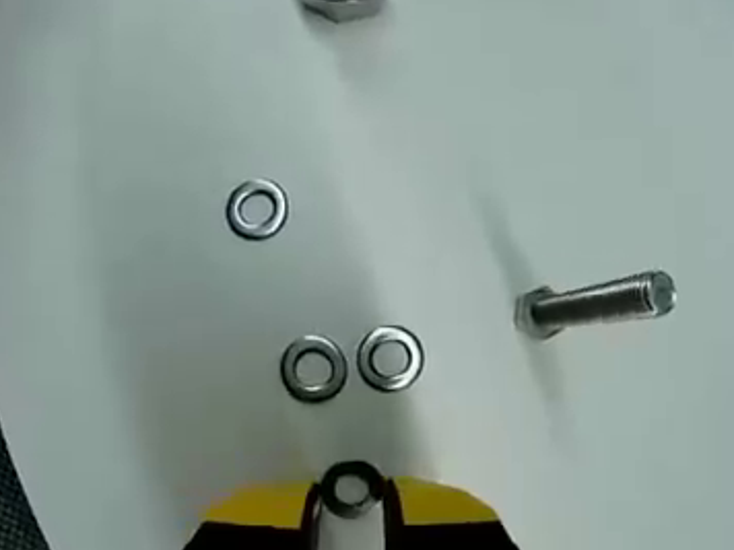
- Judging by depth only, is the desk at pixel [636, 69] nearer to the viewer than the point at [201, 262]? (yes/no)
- No.
